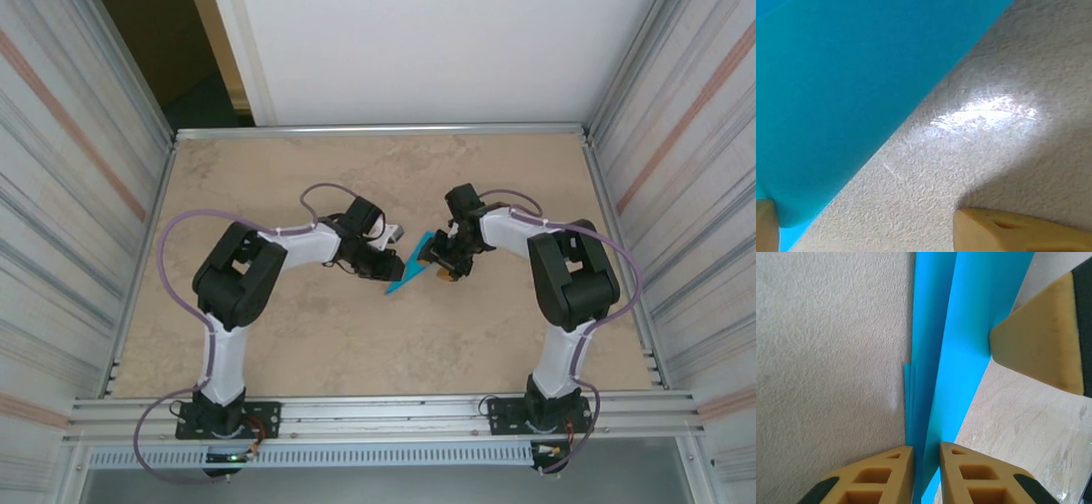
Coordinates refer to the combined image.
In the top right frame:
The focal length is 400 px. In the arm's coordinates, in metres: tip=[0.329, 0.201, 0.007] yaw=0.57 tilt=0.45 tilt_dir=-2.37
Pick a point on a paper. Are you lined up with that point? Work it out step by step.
Paper: at (853, 33)
Where the gripper would land: (883, 198)
Offset right in the image ≈ -0.003 m
Offset up in the image ≈ 0.047 m
Image right, in the arm's axes = (cos(yaw), sin(yaw)) = (cos(0.57), sin(0.57)) = (0.842, 0.540)
Image up, in the arm's axes = (-sin(yaw), cos(yaw)) = (-0.540, 0.842)
Move = offset right * image right + offset up * image up = -0.003 * (0.842, 0.540) + 0.047 * (-0.540, 0.842) = (-0.028, 0.038) m
Goal = tip + move = (0.329, 0.201) + (-0.028, 0.038) = (0.301, 0.239) m
Distance to move = sqrt((-0.028)^2 + 0.038^2) = 0.047 m
Lined up (within 0.02 m)? 0.047 >= 0.02, so no
